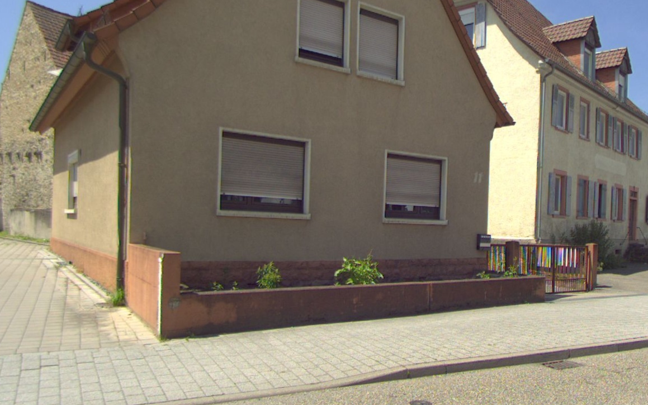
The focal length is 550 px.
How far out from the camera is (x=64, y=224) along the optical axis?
14756mm

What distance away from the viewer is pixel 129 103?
352 inches

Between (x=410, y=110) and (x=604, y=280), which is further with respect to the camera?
(x=604, y=280)

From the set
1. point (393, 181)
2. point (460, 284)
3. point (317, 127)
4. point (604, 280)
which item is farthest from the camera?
point (604, 280)

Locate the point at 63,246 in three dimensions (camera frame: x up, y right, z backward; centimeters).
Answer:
(-109, -653, -1463)

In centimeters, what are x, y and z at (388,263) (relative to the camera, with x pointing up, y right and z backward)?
(-123, 137, -1149)

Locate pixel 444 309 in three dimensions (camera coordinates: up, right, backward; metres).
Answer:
(-1.75, 2.06, -9.12)

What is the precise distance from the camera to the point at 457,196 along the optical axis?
12.5 meters

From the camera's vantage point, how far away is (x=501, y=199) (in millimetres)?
19786

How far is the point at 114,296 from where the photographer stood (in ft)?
29.4

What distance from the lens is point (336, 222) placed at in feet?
35.5

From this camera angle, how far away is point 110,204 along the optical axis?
9700mm

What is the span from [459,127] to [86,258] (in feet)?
27.6

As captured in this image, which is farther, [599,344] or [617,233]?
[617,233]

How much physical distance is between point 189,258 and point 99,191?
2.42 metres

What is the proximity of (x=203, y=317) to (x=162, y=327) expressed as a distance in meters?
0.50

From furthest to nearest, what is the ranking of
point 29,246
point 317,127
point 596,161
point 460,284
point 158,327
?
point 596,161 > point 29,246 > point 317,127 > point 460,284 > point 158,327

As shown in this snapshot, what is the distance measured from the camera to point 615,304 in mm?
10745

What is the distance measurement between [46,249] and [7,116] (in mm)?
12540

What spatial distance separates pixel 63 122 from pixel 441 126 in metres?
9.81

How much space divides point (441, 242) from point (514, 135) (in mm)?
8997

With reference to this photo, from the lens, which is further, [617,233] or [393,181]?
[617,233]

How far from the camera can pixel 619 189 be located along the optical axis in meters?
25.7
